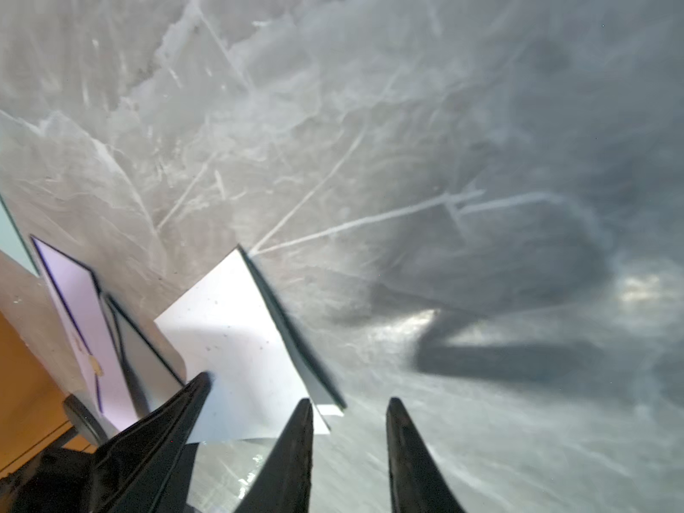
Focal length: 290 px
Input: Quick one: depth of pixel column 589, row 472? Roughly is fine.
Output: 9 cm
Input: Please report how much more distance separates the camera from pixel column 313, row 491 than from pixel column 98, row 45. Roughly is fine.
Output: 8 cm
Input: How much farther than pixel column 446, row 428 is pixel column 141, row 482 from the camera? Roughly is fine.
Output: 5 cm
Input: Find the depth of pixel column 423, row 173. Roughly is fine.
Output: 8 cm
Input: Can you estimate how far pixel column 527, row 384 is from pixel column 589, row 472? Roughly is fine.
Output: 3 cm
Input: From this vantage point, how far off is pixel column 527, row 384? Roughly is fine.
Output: 9 cm
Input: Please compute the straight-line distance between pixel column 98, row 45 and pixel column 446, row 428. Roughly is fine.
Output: 20 cm
